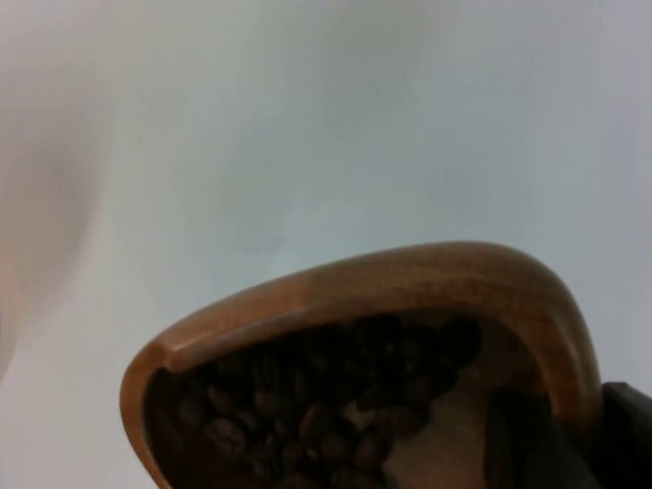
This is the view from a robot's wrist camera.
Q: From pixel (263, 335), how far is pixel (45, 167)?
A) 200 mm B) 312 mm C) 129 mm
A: B)
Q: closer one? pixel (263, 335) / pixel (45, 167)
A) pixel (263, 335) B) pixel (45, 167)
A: A)
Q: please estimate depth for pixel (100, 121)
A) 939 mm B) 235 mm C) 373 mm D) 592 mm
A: C)
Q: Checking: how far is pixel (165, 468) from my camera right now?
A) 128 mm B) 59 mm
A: A)
